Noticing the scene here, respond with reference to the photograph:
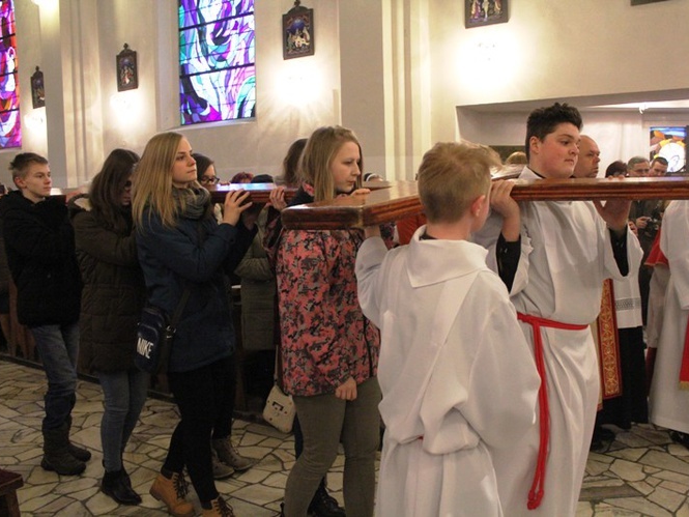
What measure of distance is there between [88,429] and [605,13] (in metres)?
6.32

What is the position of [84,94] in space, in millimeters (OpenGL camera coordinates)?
(-4387, 2762, -12409)

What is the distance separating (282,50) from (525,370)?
872 centimetres

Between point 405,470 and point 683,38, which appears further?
point 683,38

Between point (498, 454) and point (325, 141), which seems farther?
point (325, 141)

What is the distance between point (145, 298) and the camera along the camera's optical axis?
3.81 m

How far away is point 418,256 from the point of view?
2.02 m

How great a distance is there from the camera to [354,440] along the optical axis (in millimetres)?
2935

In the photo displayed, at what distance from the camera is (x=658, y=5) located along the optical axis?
7.25 m

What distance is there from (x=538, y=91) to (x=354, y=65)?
7.05 ft

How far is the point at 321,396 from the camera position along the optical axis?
9.32ft

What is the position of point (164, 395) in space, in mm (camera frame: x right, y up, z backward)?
(-1430, -1085, -5825)

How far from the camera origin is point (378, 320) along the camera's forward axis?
2.25m

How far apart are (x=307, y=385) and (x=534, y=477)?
0.90 metres

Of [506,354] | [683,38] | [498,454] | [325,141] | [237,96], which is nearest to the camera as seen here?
[506,354]

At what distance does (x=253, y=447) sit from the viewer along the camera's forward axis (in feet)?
15.4

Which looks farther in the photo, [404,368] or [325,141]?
[325,141]

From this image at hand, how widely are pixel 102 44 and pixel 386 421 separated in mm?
11825

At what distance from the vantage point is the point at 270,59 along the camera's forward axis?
10.1m

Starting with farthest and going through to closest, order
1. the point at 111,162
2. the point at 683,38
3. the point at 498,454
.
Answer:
the point at 683,38 > the point at 111,162 > the point at 498,454

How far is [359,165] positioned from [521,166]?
0.85 m

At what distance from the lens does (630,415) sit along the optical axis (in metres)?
4.62

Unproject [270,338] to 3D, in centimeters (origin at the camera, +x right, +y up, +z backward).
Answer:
(-48, -52, -475)
